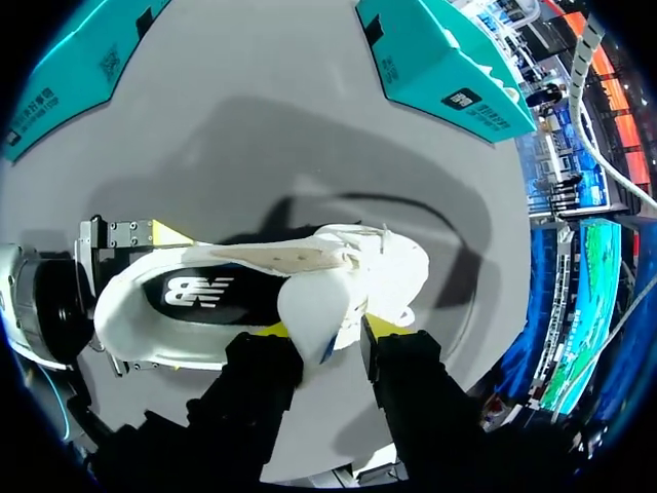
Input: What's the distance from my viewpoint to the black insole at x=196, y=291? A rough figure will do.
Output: 0.14 metres
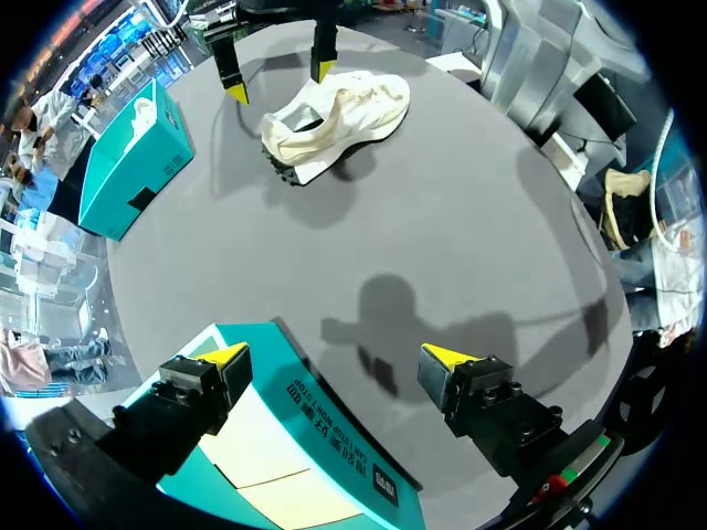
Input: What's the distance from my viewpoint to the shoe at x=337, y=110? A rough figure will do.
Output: 0.27 metres
